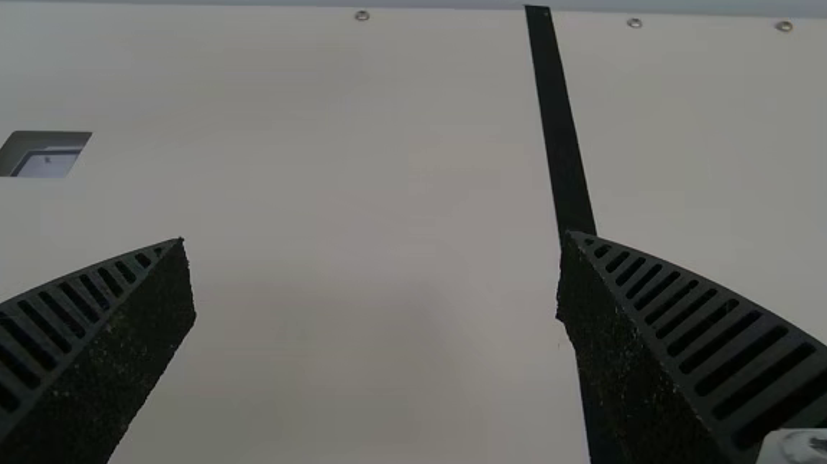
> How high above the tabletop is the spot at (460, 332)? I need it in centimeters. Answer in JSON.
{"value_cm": 0.0}
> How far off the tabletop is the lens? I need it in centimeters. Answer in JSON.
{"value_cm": 27.2}
